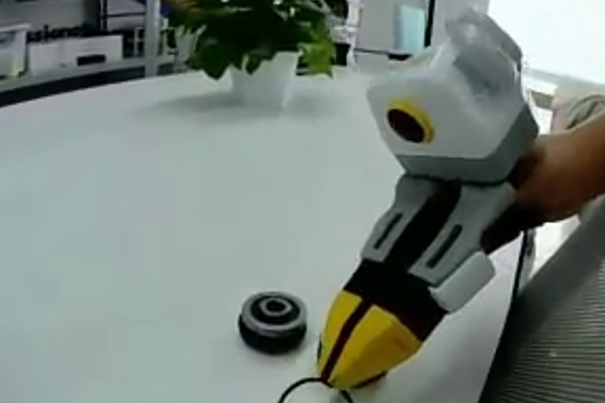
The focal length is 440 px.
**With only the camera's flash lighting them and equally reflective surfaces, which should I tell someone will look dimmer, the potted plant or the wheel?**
the potted plant

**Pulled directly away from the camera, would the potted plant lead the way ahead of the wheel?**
yes

